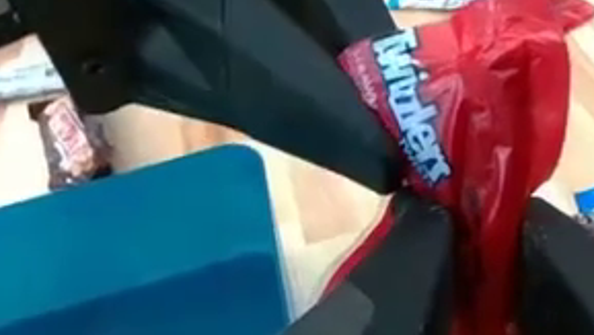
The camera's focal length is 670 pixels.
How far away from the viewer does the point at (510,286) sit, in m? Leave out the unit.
0.095
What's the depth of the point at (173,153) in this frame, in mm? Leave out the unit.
427
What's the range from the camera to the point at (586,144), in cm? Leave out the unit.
35.4
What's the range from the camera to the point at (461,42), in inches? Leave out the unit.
3.8
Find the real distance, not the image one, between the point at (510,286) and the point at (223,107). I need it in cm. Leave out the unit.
6.3
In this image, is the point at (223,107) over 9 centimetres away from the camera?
Yes.
